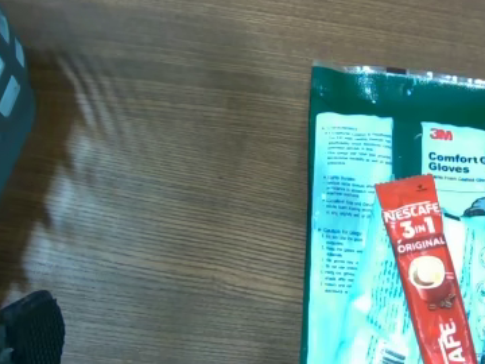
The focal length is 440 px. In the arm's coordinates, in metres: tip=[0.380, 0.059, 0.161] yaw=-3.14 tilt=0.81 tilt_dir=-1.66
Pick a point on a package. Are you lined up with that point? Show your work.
Package: at (404, 124)
Spot straight below the gripper: (260, 318)
Offset right in the picture ≈ 0.091 m
Offset up in the picture ≈ 0.123 m
Picture right, in the arm's axes = (cos(yaw), sin(yaw)) = (cos(-3.14), sin(-3.14)) = (-1.000, -0.002)
Picture up, in the arm's axes = (-sin(yaw), cos(yaw)) = (0.002, -1.000)
Move = offset right · picture right + offset up · picture up = 0.091 · (-1.000, -0.002) + 0.123 · (0.002, -1.000) = (-0.091, -0.123) m
Goal = tip + move = (0.380, 0.059) + (-0.091, -0.123) = (0.289, -0.064) m
Distance to move = √((-0.091)² + (-0.123)²) = 0.153 m
Lined up (within 0.02 m)? 0.153 ≥ 0.02, so no
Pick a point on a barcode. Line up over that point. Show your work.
Barcode: at (392, 360)
Spot straight below the gripper: (260, 318)
Offset right in the picture ≈ 0.067 m
Offset up in the picture ≈ -0.019 m
Picture right, in the arm's axes = (cos(yaw), sin(yaw)) = (cos(-3.14), sin(-3.14)) = (-1.000, -0.002)
Picture up, in the arm's axes = (-sin(yaw), cos(yaw)) = (0.002, -1.000)
Move = offset right · picture right + offset up · picture up = 0.067 · (-1.000, -0.002) + (-0.019) · (0.002, -1.000) = (-0.067, 0.019) m
Goal = tip + move = (0.380, 0.059) + (-0.067, 0.019) = (0.313, 0.078) m
Distance to move = √((-0.067)² + 0.019²) = 0.070 m
Lined up already (within 0.02 m)? 0.070 ≥ 0.02, so no
